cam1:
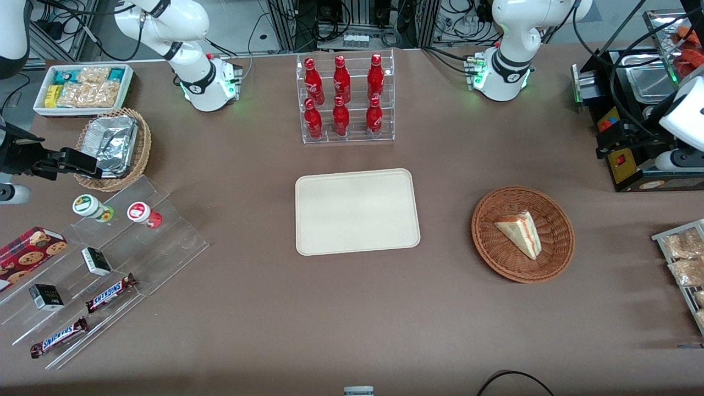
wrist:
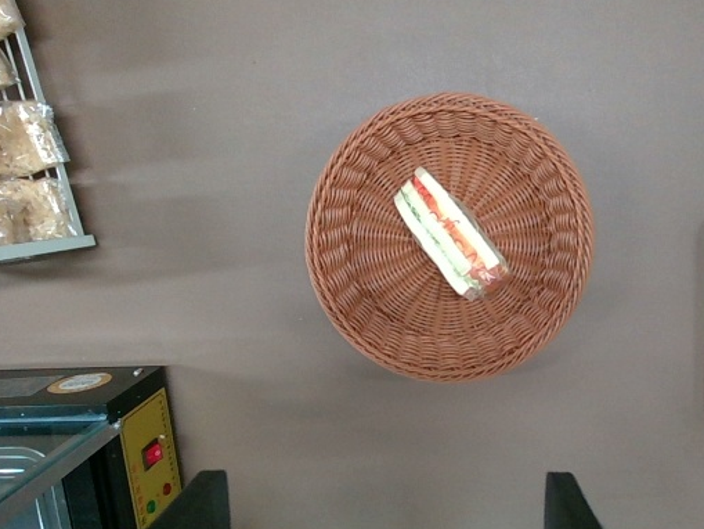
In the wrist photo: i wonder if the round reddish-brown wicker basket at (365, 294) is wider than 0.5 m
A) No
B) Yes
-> A)
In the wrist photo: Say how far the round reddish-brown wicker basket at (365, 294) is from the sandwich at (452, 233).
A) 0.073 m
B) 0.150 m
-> B)
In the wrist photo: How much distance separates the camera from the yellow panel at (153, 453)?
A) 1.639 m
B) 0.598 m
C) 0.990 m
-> B)
